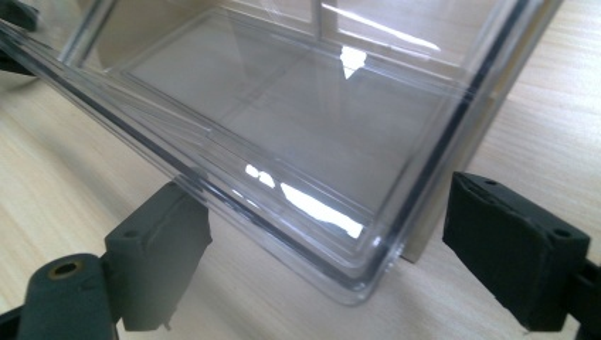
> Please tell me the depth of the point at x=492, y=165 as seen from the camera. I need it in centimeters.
16.3
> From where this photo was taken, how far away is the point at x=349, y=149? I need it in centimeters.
17.7
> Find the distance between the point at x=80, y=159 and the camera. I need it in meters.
0.200
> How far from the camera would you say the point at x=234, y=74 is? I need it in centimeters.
23.0
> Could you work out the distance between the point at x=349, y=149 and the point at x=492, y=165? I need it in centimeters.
7.6
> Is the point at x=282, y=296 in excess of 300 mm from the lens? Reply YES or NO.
NO
